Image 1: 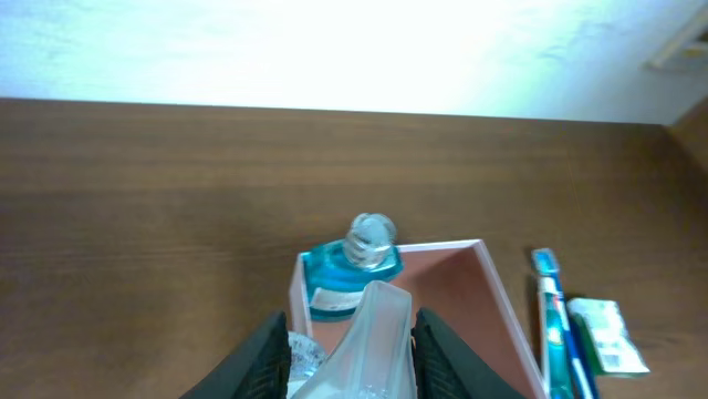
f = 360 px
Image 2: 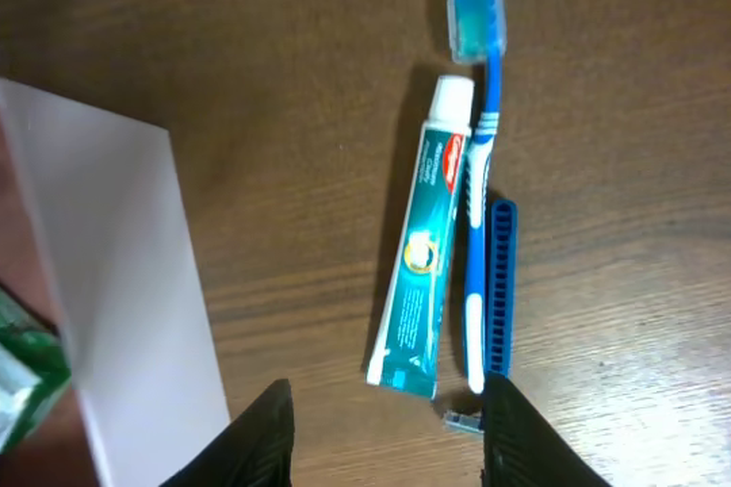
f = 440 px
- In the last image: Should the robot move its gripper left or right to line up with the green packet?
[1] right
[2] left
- [2]
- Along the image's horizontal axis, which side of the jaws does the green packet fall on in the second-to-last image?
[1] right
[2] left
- [1]
